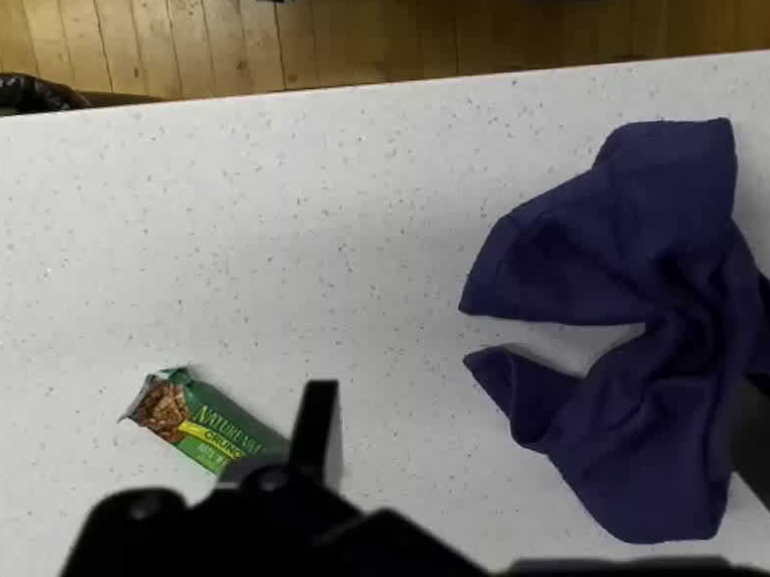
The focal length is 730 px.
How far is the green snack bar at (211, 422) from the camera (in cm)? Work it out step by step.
Real size: about 4.3 cm
Opposite edges: (190, 456), (227, 398)
Size in pixels = sqrt((227 - 190)^2 + (456 - 398)^2) = 69 px
Depth = focal length * real size / size in pixels = 730 * 4.3 / 69 = 45.5 cm
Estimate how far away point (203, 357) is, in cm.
45.3
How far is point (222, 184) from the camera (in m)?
0.417
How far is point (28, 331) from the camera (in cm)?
44.7
